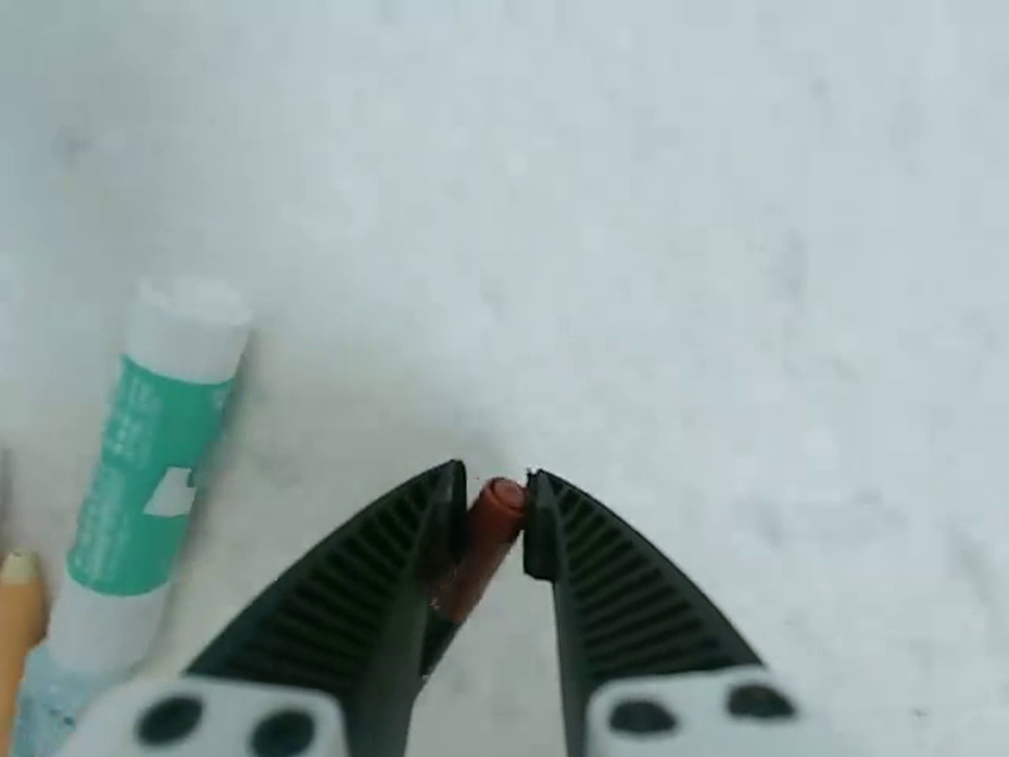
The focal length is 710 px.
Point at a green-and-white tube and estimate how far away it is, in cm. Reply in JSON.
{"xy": [191, 324], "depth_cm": 15.1}
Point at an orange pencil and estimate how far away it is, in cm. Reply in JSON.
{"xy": [22, 598], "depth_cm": 18.5}
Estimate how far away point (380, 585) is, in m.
0.099
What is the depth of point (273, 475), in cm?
18.4
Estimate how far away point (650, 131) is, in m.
0.160
